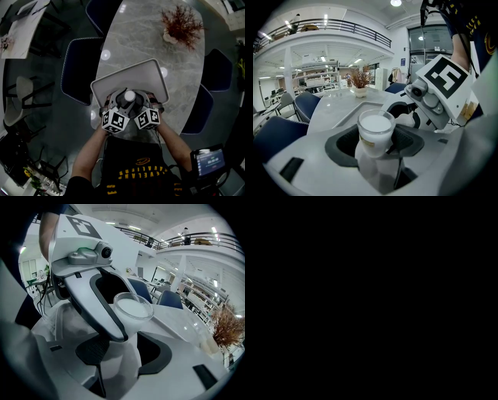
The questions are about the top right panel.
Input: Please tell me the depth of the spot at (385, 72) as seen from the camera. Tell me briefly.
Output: The depth of the spot at (385, 72) is 394.8 cm.
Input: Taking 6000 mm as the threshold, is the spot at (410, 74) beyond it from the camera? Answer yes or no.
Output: No
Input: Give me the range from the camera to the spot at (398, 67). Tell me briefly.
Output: The estimated depth of the spot at (398, 67) from the camera is 329.1 cm.
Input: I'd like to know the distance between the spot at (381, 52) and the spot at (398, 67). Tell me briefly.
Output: A string stretched from the spot at (381, 52) to the spot at (398, 67) would measure 138.0 cm.
